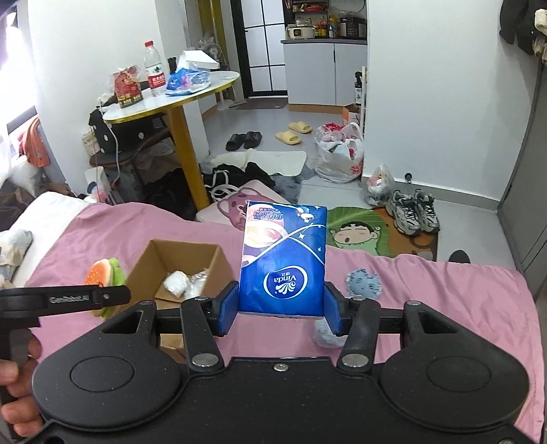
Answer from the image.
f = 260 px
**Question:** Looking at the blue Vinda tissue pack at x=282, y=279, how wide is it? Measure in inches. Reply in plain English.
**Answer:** In reality, the blue Vinda tissue pack at x=282, y=279 is 1.8 in wide.

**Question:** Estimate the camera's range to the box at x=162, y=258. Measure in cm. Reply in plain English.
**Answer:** Along the camera's viewing axis, the box at x=162, y=258 is 47.8 cm out.

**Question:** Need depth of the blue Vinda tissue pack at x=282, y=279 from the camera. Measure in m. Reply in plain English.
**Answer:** The blue Vinda tissue pack at x=282, y=279 lies at roughly 0.132 m from the camera.

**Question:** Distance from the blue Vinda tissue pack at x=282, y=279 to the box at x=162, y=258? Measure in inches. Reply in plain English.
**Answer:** The direct distance between the box at x=162, y=258 and the blue Vinda tissue pack at x=282, y=279 works out to 16.7 in.

